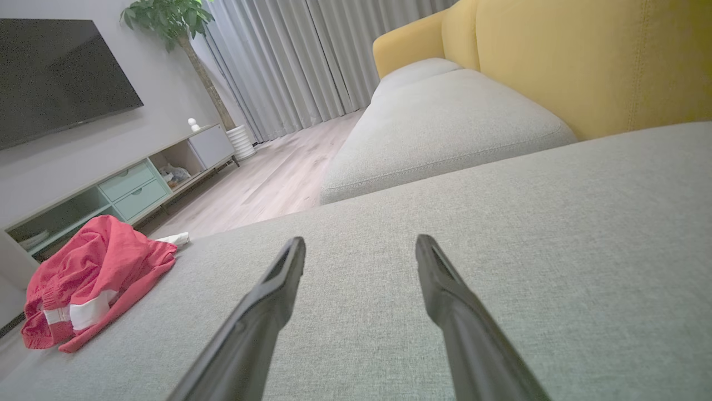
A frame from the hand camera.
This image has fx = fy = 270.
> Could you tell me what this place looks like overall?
It looks like a tidy living room seen at a tilt from just above a soft seat. Pale walls, a light floor and long drapes give it a bright feel, with yellow upholstery adding colour. Two dark gripper fingers reach in from the bottom of the view.
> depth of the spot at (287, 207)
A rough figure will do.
1545 mm.
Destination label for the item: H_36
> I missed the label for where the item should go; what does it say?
The destination label is H_36.
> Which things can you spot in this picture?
I can see a sofa, a red and white cloth, a television, a low cabinet, a potted plant, curtains, a wooden-looking floor and two gripper fingers.
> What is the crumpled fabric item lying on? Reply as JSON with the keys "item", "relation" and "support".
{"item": "crumpled red and white cloth", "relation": "on", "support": "grey sofa seat"}
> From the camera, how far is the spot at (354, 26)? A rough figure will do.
3116 mm.
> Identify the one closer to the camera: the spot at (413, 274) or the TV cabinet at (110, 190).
The spot at (413, 274).
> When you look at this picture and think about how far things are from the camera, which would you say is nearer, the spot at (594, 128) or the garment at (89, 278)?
The garment at (89, 278).
